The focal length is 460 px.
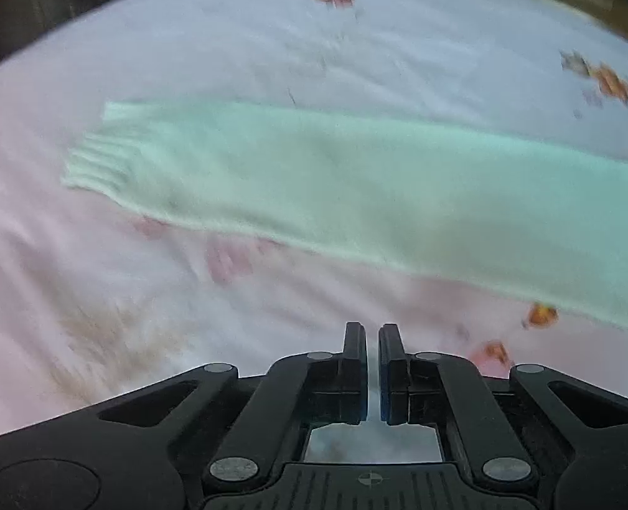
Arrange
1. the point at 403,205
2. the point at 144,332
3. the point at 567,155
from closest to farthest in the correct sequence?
1. the point at 144,332
2. the point at 403,205
3. the point at 567,155

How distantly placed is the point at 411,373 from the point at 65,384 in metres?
0.143

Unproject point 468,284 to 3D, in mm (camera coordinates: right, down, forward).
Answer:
(70, 14, 204)

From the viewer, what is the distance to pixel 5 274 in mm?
194

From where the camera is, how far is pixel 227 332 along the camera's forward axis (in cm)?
18.7

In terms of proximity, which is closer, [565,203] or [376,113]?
[565,203]

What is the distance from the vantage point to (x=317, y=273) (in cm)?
20.4

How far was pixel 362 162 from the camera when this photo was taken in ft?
0.803

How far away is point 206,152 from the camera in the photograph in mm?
242

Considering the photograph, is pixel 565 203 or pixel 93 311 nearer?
pixel 93 311

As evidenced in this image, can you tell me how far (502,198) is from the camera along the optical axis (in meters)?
0.234

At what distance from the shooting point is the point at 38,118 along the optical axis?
0.257 meters

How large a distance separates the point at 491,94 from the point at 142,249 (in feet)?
0.797

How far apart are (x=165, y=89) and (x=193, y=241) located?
12.3cm

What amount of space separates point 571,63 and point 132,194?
1.157ft

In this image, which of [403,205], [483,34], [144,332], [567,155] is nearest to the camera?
[144,332]

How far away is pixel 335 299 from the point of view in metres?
0.197

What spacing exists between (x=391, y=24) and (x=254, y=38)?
4.36 inches

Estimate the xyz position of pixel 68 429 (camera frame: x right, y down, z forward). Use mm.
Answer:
(-43, 30, 68)

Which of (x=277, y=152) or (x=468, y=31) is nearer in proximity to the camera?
(x=277, y=152)

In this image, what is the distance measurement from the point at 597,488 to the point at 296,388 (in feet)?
0.189

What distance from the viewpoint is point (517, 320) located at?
193 millimetres

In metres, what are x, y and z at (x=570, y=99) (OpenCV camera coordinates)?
(0.190, -0.115, 0.296)
